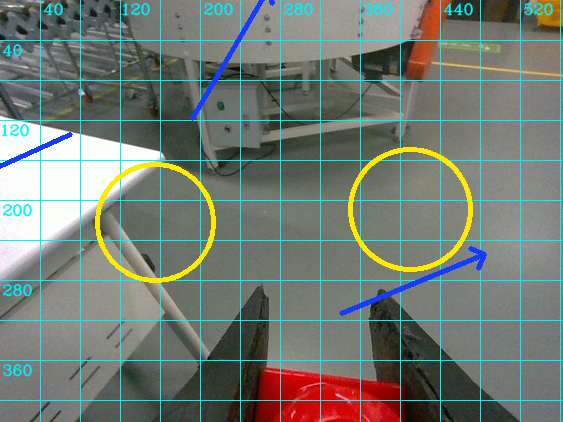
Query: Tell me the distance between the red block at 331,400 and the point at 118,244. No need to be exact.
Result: 76 centimeters
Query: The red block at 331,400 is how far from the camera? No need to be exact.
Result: 7 centimeters
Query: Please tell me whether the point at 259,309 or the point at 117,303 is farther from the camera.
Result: the point at 117,303
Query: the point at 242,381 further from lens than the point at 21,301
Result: no
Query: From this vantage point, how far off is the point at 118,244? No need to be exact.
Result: 74 centimeters
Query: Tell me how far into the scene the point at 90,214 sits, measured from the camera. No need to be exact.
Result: 53 centimeters
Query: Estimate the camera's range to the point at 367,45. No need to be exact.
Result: 150 centimeters
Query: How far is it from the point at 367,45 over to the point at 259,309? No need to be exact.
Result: 164 centimeters
